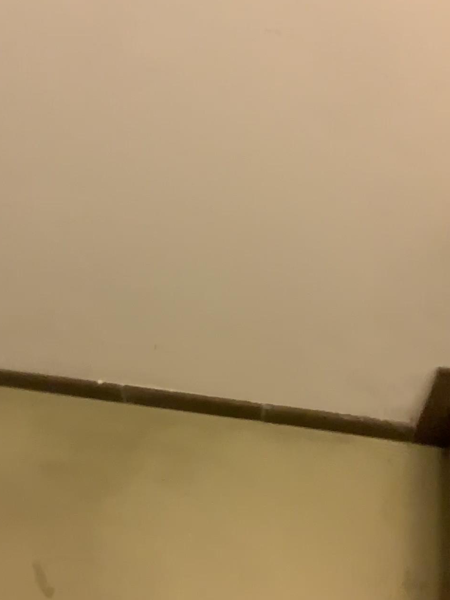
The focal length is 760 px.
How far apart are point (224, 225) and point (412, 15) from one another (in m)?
0.35

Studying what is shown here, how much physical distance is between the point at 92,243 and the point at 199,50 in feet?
1.17

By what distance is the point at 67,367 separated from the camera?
1319mm

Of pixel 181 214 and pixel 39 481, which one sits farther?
pixel 39 481

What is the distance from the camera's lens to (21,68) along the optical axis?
0.80 m

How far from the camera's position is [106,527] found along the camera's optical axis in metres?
1.25

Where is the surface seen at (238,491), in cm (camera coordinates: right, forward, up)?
(2, 128, -33)

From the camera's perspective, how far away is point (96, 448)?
4.37 ft

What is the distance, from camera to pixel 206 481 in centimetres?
130

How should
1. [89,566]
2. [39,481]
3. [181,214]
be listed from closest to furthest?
[181,214] < [89,566] < [39,481]

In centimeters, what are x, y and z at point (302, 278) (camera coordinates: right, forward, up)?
(10, 102, 3)

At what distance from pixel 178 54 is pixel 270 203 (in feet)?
0.74

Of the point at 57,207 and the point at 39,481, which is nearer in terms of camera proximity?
the point at 57,207

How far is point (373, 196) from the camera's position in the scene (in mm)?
879

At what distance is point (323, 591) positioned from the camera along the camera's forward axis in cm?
118

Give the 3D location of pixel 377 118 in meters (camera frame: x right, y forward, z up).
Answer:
(0.15, 0.79, 0.18)

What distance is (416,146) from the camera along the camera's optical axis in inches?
31.9

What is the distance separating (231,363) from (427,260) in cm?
39

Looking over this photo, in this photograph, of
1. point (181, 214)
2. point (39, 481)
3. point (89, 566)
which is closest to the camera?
point (181, 214)

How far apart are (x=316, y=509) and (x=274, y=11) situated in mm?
830

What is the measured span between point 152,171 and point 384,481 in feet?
2.28

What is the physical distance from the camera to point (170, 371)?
4.18 feet
